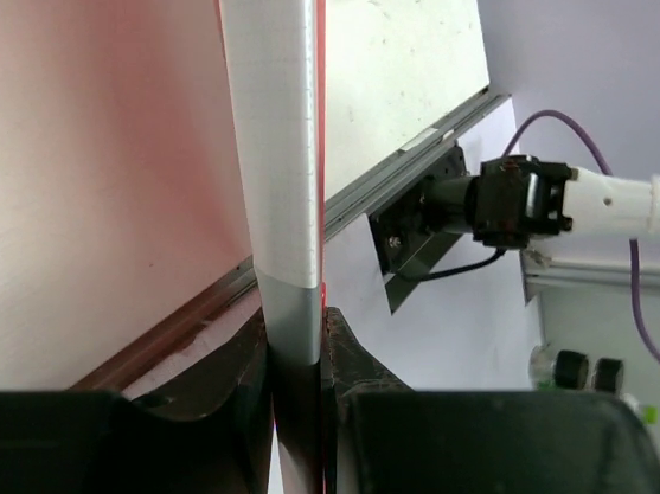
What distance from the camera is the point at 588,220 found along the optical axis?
0.423m

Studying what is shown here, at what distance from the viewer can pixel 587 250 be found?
0.753m

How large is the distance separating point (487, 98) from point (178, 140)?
50.3 centimetres

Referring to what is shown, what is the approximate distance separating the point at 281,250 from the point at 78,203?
0.218 metres

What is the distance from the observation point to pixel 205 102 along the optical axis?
0.325 meters

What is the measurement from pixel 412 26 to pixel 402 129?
0.112 meters

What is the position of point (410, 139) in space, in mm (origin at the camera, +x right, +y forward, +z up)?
(89, 521, 119)

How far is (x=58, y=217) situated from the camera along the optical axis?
10.14 inches

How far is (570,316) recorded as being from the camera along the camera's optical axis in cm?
87.0

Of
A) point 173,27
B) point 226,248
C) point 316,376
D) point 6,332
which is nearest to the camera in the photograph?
point 316,376

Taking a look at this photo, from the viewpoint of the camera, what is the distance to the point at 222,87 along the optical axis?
33.5 centimetres

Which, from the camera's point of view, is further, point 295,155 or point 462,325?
point 462,325

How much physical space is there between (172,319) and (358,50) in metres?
0.301

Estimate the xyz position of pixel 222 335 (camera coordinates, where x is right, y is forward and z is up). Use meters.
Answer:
(-0.080, 0.339, -0.066)

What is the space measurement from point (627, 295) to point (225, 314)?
0.681 metres

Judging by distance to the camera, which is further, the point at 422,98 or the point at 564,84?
the point at 564,84

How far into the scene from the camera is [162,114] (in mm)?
301

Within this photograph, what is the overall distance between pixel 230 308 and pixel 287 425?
0.780 ft

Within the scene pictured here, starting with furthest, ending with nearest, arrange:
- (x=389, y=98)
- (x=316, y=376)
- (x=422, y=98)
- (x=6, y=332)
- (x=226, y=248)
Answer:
(x=422, y=98)
(x=389, y=98)
(x=226, y=248)
(x=6, y=332)
(x=316, y=376)

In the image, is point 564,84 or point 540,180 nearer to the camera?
point 540,180

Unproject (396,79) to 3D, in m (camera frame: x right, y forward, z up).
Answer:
(0.069, 0.494, 0.174)

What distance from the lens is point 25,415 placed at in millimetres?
32

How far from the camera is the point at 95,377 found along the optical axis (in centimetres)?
27.6
